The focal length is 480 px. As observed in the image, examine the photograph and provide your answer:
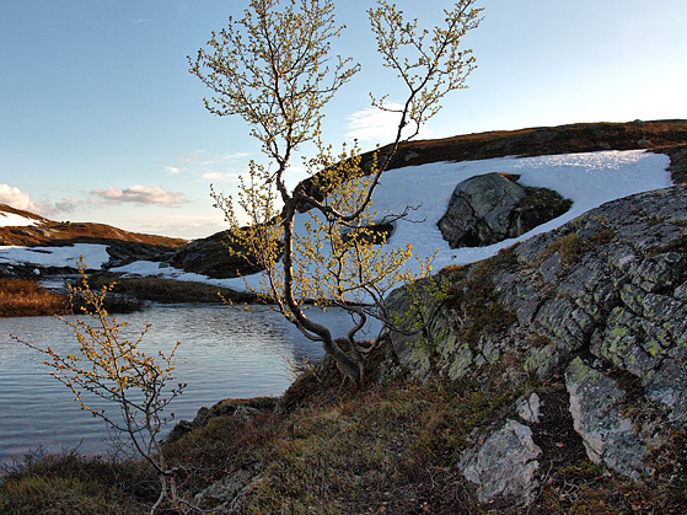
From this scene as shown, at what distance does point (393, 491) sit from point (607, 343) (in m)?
3.50

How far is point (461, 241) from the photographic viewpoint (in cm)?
3128

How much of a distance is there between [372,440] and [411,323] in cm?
346

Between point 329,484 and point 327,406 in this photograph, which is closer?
point 329,484

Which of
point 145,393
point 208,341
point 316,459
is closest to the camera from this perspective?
point 145,393

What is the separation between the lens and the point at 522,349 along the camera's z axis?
8150mm

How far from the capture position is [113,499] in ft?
23.6

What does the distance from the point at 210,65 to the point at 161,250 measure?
197ft

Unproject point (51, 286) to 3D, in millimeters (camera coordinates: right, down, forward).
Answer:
(-23829, 2441, 36405)

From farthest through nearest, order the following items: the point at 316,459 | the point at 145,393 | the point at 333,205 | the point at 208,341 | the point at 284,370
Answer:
the point at 208,341 > the point at 284,370 > the point at 333,205 > the point at 316,459 > the point at 145,393

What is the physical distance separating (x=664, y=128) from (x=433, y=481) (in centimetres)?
5293

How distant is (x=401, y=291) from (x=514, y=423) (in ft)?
19.4

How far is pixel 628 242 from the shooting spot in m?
8.63

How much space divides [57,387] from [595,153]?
36760 millimetres

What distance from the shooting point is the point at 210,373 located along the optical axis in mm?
15312

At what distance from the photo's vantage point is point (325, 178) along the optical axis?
856 cm

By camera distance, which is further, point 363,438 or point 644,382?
point 363,438

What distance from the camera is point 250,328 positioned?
2352 cm

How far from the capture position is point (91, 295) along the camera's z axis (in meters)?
5.43

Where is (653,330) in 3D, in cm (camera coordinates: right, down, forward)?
(392, 88, 702)

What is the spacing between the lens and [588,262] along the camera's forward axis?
347 inches

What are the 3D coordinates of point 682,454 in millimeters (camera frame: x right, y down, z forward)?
(3298, 1908, 5571)

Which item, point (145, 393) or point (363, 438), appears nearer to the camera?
point (145, 393)
